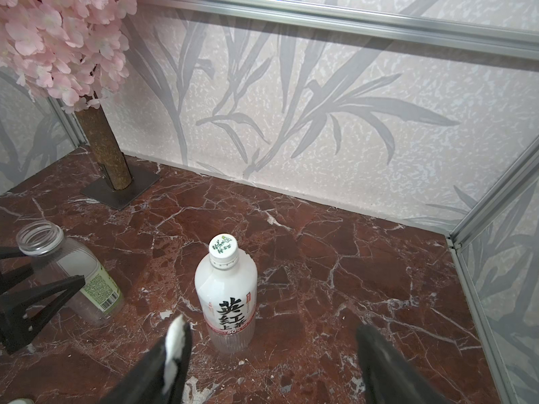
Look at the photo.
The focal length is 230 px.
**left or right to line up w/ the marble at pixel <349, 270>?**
right

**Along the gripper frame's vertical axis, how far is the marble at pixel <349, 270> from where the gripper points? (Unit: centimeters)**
25.5 cm down

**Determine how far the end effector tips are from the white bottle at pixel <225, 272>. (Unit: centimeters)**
around 16.1 cm

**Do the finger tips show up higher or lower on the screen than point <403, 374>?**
higher

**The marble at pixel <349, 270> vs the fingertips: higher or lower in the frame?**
higher

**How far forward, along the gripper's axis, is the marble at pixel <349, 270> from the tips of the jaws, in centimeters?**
around 32.2 cm

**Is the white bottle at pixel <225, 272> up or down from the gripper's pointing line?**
down

